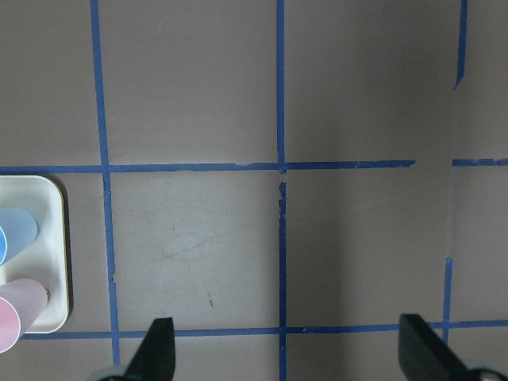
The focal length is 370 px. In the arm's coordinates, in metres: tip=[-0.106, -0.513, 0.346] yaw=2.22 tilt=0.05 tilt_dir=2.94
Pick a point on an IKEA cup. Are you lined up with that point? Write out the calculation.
IKEA cup: at (18, 225)
Where the gripper would land: (258, 212)
Gap right in the picture ≈ -0.304 m
Gap up in the picture ≈ -0.003 m
Picture right, in the arm's axes = (cos(yaw), sin(yaw)) = (cos(2.22), sin(2.22)) = (-0.605, 0.797)
Picture up, in the arm's axes = (-sin(yaw), cos(yaw)) = (-0.797, -0.605)
Move = gap right × picture right + gap up × picture up = -0.304 × (-0.605, 0.797) + (-0.003) × (-0.797, -0.605) = (0.186, -0.240) m
New position = tip + move = (-0.106, -0.513) + (0.186, -0.240) = (0.080, -0.753) m
Length of the move = √(0.186² + (-0.240)²) = 0.304 m
Lined up (within 0.02 m)? 0.304 ≥ 0.02, so no
